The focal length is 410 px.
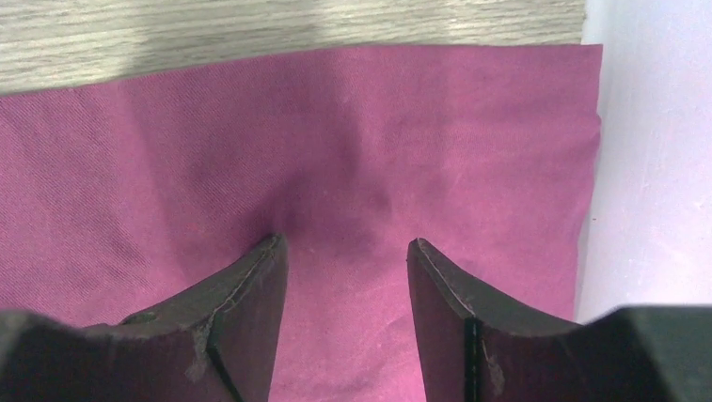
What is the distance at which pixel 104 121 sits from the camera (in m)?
0.129

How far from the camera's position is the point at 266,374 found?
0.377 feet

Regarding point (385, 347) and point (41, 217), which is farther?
point (385, 347)

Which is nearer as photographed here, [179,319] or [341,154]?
[179,319]

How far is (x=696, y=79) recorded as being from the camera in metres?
0.159

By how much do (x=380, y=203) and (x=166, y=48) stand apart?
93mm

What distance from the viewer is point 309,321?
6.98 inches

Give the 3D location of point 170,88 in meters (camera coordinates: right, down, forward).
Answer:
(-0.060, -0.037, 0.132)

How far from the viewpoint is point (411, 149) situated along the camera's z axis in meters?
0.163

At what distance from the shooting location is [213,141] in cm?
14.1

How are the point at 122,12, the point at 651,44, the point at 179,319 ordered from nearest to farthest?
the point at 179,319 → the point at 122,12 → the point at 651,44

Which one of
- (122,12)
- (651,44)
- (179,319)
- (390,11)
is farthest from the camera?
(651,44)

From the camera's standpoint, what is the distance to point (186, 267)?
154mm

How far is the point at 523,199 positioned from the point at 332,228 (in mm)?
89

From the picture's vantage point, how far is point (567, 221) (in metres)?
0.194

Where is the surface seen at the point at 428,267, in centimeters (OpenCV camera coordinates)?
(2.0, 1.8, 11.1)

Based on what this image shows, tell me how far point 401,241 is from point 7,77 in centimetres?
14.5

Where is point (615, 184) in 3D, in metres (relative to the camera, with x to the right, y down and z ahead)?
(0.131, -0.008, 0.204)

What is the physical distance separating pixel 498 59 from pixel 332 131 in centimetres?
7.3

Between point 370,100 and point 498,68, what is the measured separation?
0.056m

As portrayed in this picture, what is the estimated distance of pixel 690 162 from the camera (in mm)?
172

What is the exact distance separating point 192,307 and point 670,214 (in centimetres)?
20.8

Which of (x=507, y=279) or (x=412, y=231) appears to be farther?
(x=507, y=279)
